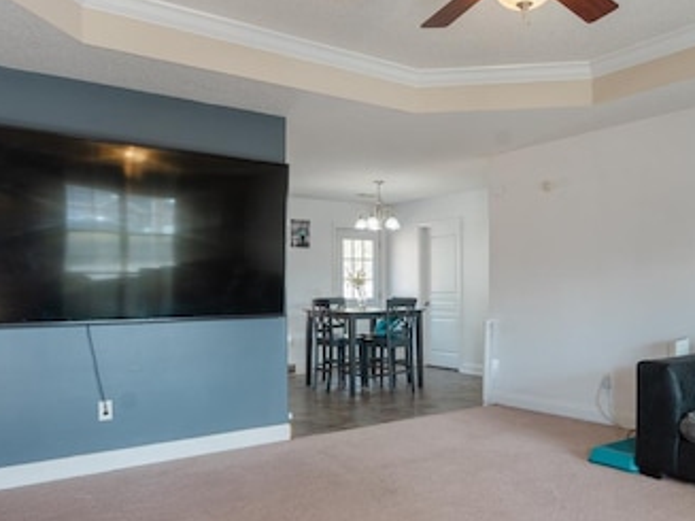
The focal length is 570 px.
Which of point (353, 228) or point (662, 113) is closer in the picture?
point (662, 113)

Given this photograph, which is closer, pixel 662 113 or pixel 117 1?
pixel 117 1

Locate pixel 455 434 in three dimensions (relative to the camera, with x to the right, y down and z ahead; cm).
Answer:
(87, 138, 437)

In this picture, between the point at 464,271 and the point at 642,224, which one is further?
the point at 464,271

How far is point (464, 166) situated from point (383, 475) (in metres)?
3.93

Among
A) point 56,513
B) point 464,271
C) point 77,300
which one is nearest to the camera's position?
point 56,513

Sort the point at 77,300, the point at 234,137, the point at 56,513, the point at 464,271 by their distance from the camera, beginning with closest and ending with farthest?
the point at 56,513, the point at 77,300, the point at 234,137, the point at 464,271

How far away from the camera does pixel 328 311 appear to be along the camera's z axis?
6.73 m

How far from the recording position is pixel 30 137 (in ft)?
11.8

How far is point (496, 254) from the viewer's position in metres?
5.72

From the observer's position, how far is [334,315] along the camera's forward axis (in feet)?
21.7

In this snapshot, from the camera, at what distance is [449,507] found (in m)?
2.88

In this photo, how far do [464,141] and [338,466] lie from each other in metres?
3.14

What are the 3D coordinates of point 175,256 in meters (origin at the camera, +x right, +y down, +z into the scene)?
(-1.14, -0.01, 4.02)

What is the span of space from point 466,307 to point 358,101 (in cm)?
441

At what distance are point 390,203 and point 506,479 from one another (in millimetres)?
6325

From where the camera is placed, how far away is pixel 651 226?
14.4ft

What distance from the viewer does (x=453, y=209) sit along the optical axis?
813 centimetres

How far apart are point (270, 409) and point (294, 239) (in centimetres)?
436

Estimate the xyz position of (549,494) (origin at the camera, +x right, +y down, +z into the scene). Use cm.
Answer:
(113, 130, 301)

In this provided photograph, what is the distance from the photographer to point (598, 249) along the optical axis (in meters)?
4.77

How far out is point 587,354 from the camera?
4.79 m

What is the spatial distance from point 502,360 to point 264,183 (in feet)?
9.69
